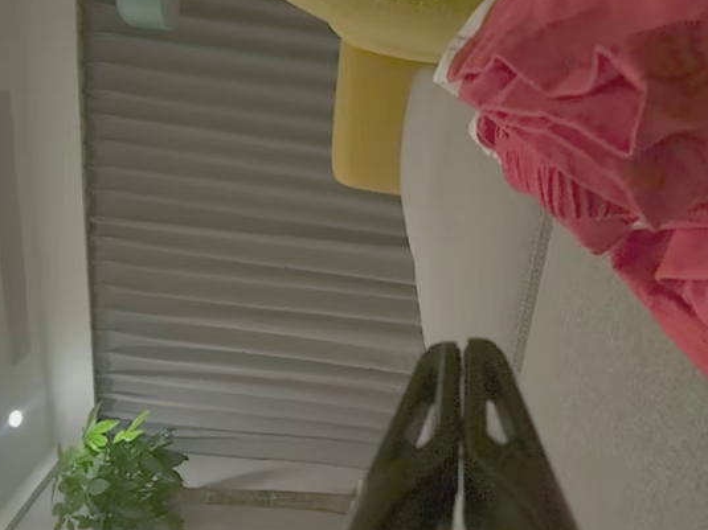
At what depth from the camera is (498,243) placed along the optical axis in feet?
2.276

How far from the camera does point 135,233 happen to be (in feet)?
13.525

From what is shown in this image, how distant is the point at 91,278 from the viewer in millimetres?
4225

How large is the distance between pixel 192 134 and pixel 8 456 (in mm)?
2165

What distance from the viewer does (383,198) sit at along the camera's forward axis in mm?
3943

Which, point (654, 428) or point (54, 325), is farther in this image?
point (54, 325)

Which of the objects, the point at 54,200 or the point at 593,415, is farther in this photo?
the point at 54,200

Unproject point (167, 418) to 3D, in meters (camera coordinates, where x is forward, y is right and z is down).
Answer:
(4.462, -1.211, 1.017)

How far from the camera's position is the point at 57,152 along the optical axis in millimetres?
3961

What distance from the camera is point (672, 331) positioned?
219 millimetres

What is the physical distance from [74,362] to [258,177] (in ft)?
5.494

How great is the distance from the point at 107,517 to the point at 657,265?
387.1cm

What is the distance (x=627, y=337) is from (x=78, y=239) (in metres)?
4.208

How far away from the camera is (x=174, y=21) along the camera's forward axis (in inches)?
131.28

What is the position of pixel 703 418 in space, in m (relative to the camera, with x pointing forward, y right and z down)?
(0.200, 0.116, 0.051)

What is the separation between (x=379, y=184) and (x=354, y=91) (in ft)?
1.373

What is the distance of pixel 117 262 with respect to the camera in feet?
13.726

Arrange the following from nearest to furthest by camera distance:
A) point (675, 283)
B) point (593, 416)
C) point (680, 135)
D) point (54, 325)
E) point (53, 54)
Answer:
point (680, 135), point (675, 283), point (593, 416), point (53, 54), point (54, 325)

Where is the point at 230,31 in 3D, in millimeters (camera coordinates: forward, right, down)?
(3767, -648, -1266)

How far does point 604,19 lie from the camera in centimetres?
16.4

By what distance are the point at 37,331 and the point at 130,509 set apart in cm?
132.5

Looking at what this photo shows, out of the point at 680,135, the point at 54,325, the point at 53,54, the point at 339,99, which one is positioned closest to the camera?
the point at 680,135

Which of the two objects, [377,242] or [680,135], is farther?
[377,242]
